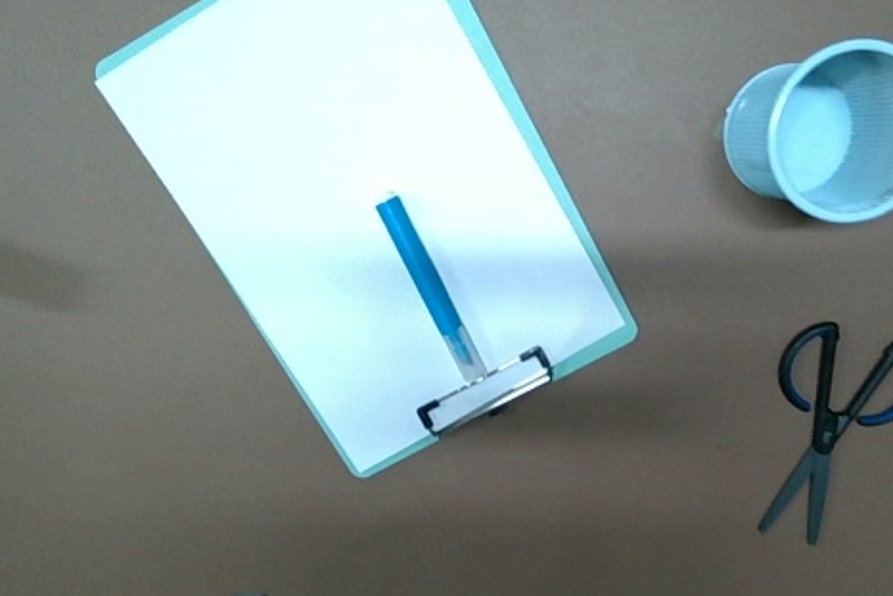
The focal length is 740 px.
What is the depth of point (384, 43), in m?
0.449
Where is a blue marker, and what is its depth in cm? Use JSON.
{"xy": [393, 213], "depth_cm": 46.2}
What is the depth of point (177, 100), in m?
0.455
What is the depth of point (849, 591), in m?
0.552
